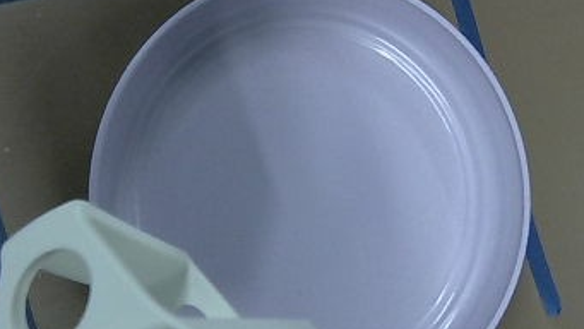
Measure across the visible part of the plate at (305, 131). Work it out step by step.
Actual size: about 19.5 cm
Opposite edges: (163, 28), (510, 296)
Size in the image = sqrt((510 - 163)^2 + (296 - 28)^2) = 438 px
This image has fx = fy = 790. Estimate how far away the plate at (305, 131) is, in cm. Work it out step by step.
Distance = focal length * actual size / size in the image = 790 * 19.5 / 438 = 35.2 cm
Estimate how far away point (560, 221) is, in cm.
40.6
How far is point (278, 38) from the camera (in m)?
0.36
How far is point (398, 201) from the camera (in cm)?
37.4
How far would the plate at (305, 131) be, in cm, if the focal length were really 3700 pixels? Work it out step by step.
Distance = focal length * actual size / size in the image = 3700 * 19.5 / 438 = 164.7 cm
